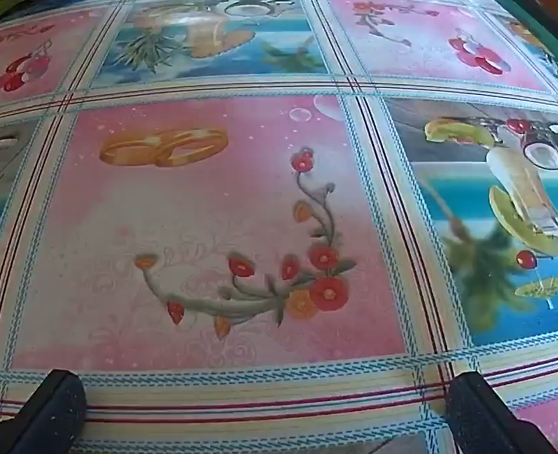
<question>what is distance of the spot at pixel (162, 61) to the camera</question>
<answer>0.218 m.</answer>
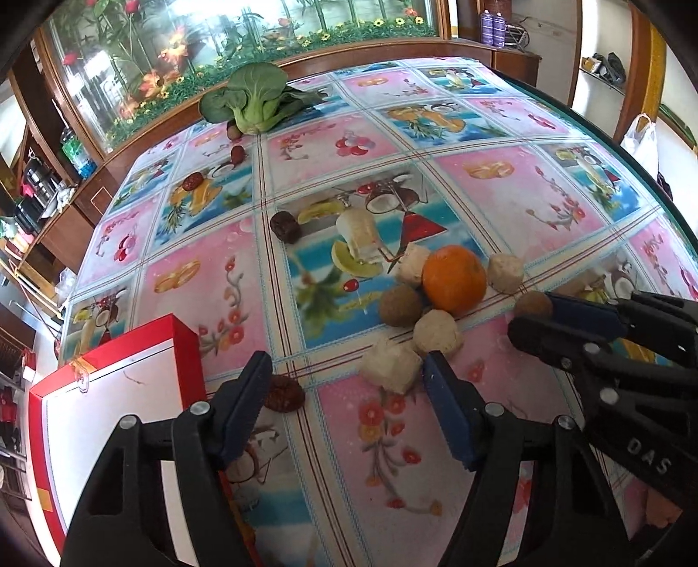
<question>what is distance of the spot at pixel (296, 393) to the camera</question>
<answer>0.123 m.</answer>
